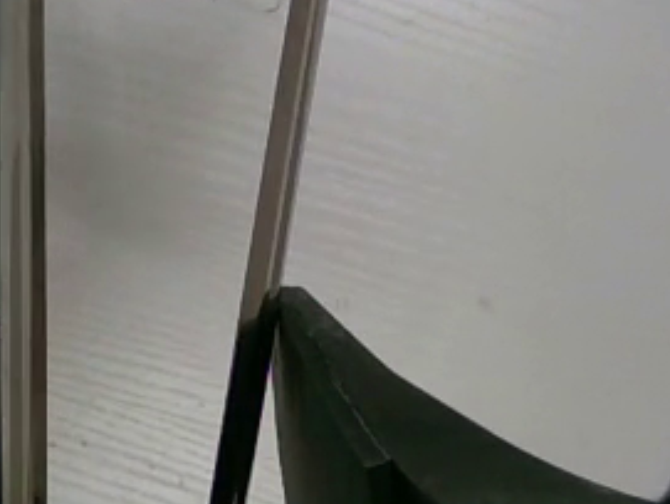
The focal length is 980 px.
Comparing how far the point at (399, 381) and the point at (216, 426) are from the camera, the farther is the point at (216, 426).
The distance between the lens and the point at (500, 201) is 251 mm.
The point at (77, 408) has a depth from the camera of 246 mm.
The point at (90, 460) is at a depth of 250 mm.
The estimated depth of the point at (33, 250) from the camera is 234 mm.
